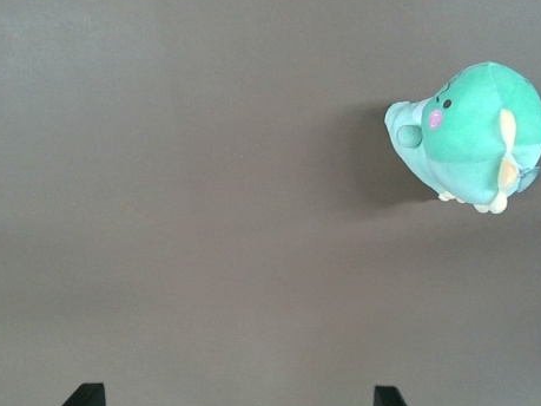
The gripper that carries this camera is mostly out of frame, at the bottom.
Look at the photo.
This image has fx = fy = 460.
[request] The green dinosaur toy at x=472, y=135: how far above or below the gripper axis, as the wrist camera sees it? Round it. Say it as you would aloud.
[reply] eleven centimetres up
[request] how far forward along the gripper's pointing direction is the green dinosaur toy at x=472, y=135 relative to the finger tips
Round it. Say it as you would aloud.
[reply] twenty-three centimetres
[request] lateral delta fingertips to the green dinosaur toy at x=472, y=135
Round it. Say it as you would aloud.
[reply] eighteen centimetres right
